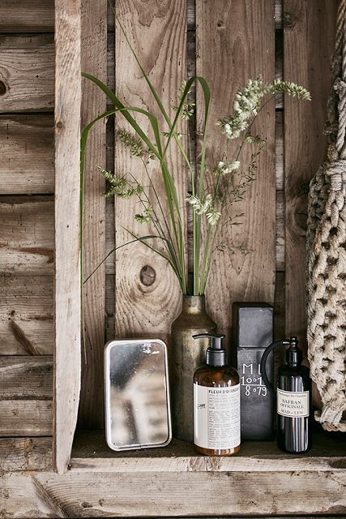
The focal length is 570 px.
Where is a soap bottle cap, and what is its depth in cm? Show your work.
Pixel: (214, 349)
Edges: (207, 333), (222, 365)
Span in the image = √((222 − 207)² + (365 − 333)²) = 35 px
Actual span ≈ 5.2 cm
Distance from the camera = focal length × actual span / span in the image = 570 × 5.2 / 35 = 84.7 cm
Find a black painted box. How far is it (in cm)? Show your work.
Pixel: (249, 367)
Edges: (250, 302), (257, 439)
Span in the image = √((257 − 250)² + (439 − 302)²) = 137 px
Actual span ≈ 21.4 cm
Distance from the camera = focal length × actual span / span in the image = 570 × 21.4 / 137 = 89.0 cm
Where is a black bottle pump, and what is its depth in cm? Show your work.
Pixel: (292, 399)
Edges: (285, 340), (297, 452)
Span in the image = √((297 − 285)² + (452 − 340)²) = 113 px
Actual span ≈ 17.1 cm
Distance from the camera = focal length × actual span / span in the image = 570 × 17.1 / 113 = 86.3 cm
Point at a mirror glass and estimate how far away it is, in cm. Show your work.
Pixel: (137, 394)
Edges: (135, 339), (138, 448)
Span in the image = √((138 − 135)² + (448 − 339)²) = 109 px
Actual span ≈ 17.0 cm
Distance from the camera = focal length × actual span / span in the image = 570 × 17.0 / 109 = 88.9 cm
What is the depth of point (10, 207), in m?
1.00
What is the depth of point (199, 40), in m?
0.98
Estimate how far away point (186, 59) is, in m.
0.98
